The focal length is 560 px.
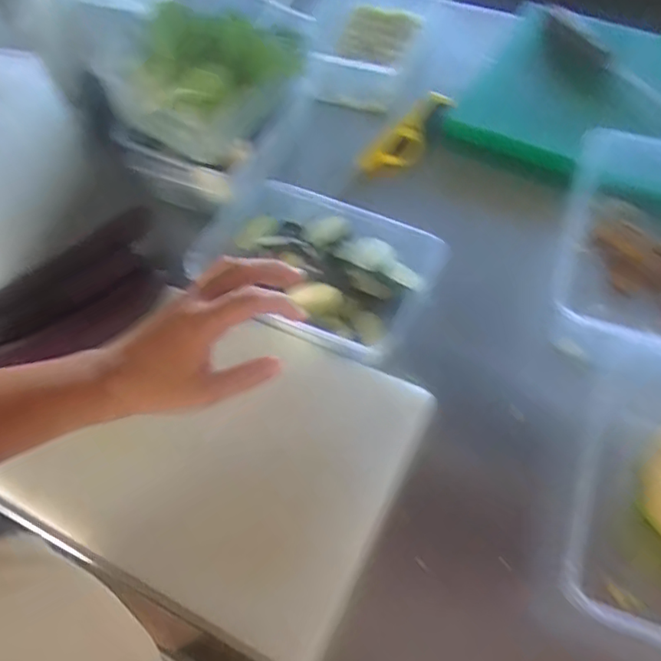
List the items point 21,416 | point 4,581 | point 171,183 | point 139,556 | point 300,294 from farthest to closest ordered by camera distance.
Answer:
point 171,183
point 300,294
point 139,556
point 21,416
point 4,581

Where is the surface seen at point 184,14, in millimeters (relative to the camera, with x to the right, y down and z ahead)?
(-136, -294, 525)

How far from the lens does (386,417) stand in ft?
1.671

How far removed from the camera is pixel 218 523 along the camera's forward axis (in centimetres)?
48.9

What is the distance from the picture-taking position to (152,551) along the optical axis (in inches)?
18.68

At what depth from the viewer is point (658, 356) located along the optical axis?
0.468 m

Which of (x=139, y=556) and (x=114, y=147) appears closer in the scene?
(x=139, y=556)

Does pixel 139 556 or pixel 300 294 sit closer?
pixel 139 556

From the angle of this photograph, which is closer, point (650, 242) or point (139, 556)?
point (139, 556)

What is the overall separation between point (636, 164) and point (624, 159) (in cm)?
1.5

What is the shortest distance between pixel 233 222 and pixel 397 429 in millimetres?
272

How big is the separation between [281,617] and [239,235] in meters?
0.374

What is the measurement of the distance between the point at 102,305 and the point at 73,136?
29.4 cm

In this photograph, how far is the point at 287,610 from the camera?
1.596 ft

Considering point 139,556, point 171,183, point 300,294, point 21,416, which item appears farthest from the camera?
point 171,183

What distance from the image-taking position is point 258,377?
40.0cm

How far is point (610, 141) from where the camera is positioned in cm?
58.0

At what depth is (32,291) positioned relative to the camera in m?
0.554

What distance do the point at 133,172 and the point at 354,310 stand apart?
27.5cm

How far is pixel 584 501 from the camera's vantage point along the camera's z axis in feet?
1.390

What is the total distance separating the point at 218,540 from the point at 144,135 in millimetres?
399

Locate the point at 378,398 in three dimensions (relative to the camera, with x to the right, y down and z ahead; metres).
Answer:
(0.043, 0.061, 0.508)

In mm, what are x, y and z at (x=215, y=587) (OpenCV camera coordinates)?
(-98, 220, 483)
